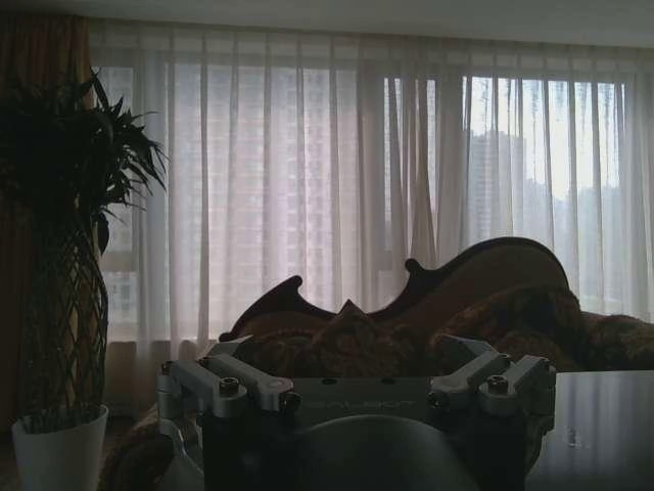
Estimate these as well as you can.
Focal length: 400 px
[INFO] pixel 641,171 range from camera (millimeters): 2625
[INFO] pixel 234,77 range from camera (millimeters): 2373
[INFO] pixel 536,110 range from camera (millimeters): 2575
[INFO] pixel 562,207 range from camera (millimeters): 2563
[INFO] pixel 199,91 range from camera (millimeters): 2352
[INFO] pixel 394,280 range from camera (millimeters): 2470
